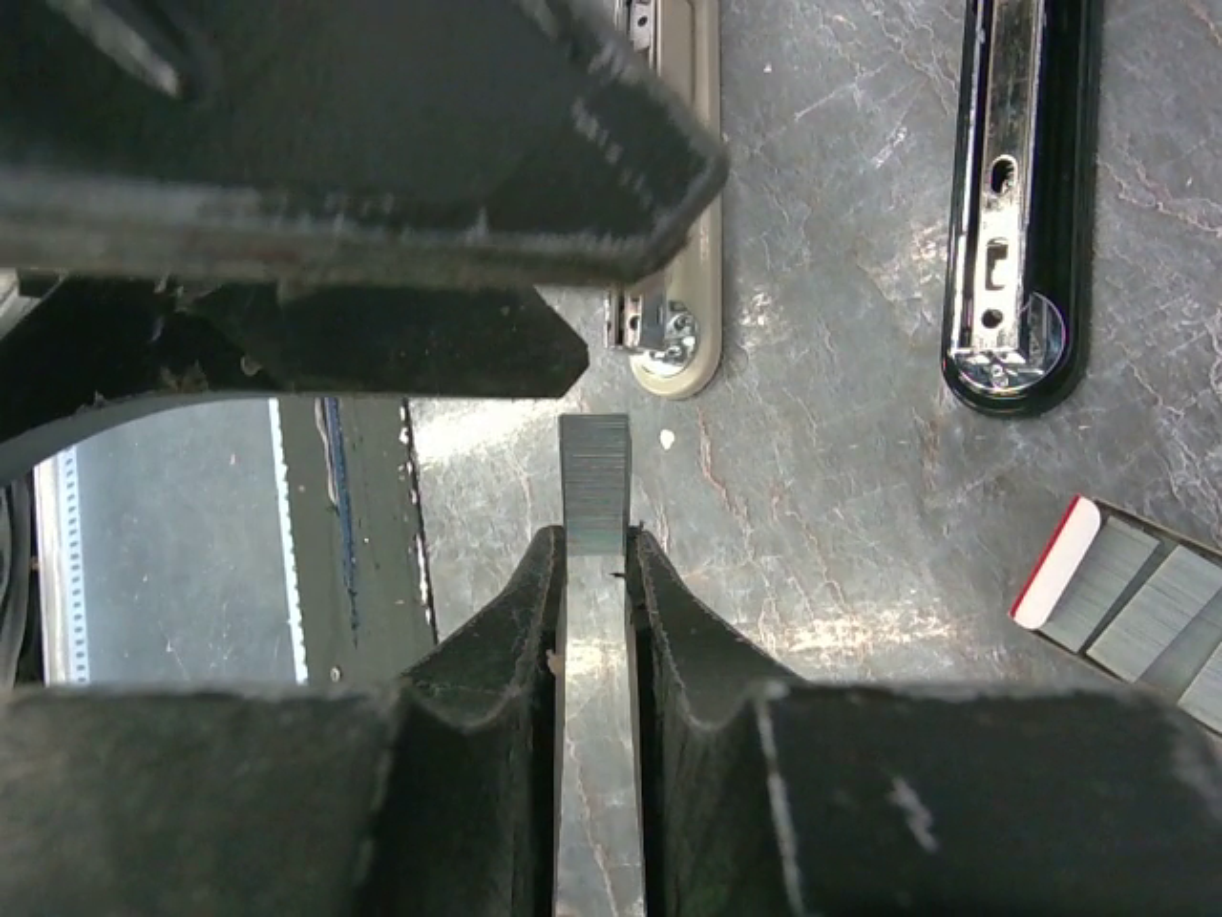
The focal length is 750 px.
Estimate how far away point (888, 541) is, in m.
0.234
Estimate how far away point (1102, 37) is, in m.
0.201
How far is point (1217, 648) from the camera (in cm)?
18.3
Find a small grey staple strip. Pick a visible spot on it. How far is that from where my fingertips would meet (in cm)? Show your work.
Where the fingertips would meet: at (596, 551), depth ≈ 14.9 cm
Small grey staple strip: at (596, 440), depth ≈ 13.5 cm
Forward = object depth − fingertip depth = 13.5 − 14.9 = -1.4 cm
Right of the fingertips ≈ 0.0 cm
Down from the fingertips ≈ -2.2 cm
Distance = √(forward² + right² + down²) = √((-1.4)² + 0.0² + (-2.2)²) = 2.6 cm
